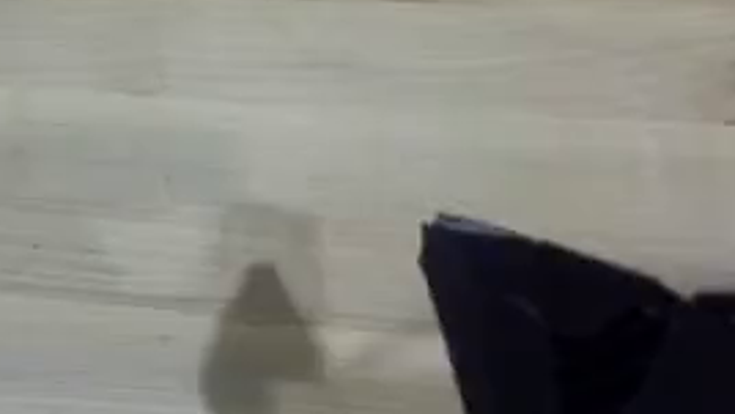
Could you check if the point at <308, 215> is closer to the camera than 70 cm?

Yes.

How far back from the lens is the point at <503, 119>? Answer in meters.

0.421

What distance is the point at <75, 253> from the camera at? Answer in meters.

0.417

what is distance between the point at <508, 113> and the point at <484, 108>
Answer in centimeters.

1.0

